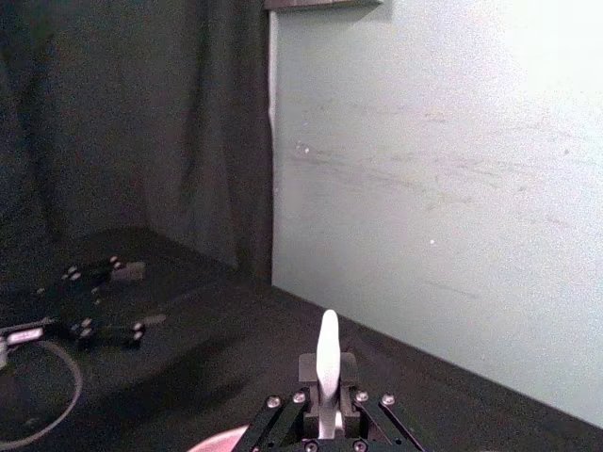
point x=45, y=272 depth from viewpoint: 63.0 centimetres
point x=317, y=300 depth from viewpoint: 96.5 centimetres
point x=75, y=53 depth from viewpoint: 64.3 centimetres
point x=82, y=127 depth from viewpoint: 69.0 centimetres
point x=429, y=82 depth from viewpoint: 67.4 centimetres
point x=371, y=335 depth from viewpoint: 50.7 centimetres
